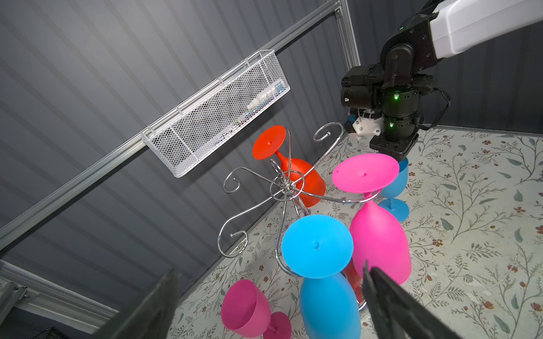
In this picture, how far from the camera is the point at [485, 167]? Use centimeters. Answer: 48.3 centimeters or so.
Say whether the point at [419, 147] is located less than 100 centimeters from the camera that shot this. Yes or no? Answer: Yes
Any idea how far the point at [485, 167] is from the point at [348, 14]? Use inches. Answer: My estimate is 24.8 inches.
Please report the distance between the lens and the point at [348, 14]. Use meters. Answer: Approximately 0.702 meters.
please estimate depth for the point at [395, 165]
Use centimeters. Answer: It's about 22.3 centimeters away.
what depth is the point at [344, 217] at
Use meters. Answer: About 0.578 meters from the camera.
